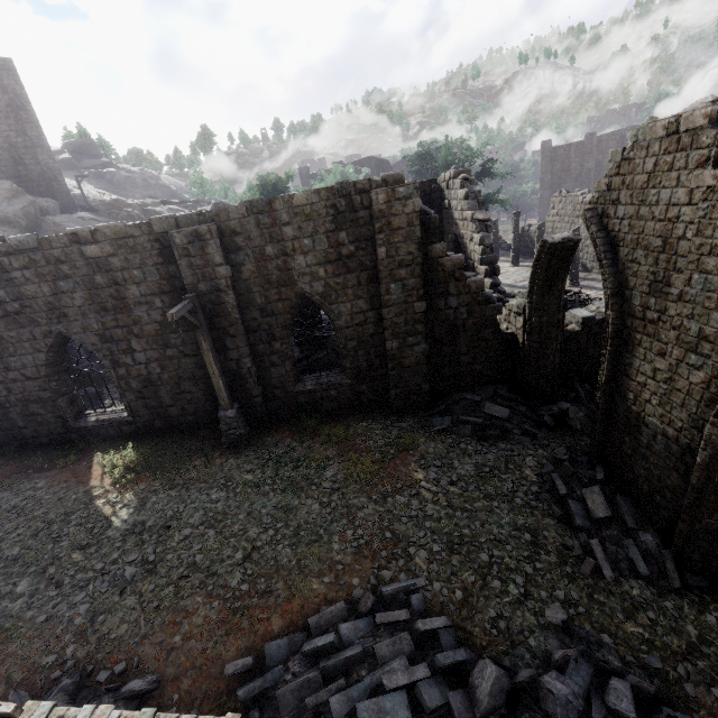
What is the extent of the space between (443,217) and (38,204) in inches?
1390

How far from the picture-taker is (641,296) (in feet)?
22.3

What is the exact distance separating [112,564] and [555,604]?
8946mm

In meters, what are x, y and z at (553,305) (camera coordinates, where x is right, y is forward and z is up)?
(5.61, 10.35, 1.54)

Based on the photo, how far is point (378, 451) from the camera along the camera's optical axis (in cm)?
1055

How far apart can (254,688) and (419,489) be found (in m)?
5.03

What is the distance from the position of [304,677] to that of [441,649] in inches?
88.7

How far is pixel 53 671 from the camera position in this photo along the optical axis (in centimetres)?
596

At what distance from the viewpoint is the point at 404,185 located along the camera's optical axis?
961 cm

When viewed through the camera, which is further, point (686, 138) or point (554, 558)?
point (554, 558)

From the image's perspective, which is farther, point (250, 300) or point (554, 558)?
point (250, 300)

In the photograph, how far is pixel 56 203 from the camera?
33.3m

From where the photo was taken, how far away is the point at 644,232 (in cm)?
650

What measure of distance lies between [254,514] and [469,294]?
344 inches

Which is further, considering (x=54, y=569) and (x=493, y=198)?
(x=493, y=198)

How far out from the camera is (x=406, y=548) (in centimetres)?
762

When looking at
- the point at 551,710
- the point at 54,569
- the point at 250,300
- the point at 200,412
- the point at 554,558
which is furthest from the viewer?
the point at 200,412

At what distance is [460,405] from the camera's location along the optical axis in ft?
39.0

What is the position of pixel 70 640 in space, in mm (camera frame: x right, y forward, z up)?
(-5133, 6379, -4993)

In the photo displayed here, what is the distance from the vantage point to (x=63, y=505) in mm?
9516

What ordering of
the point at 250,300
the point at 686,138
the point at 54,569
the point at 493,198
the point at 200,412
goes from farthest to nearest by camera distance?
the point at 493,198 → the point at 200,412 → the point at 250,300 → the point at 54,569 → the point at 686,138

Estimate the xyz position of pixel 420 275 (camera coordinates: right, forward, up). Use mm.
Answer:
(1807, 10609, 2470)

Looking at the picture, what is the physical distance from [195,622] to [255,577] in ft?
3.90
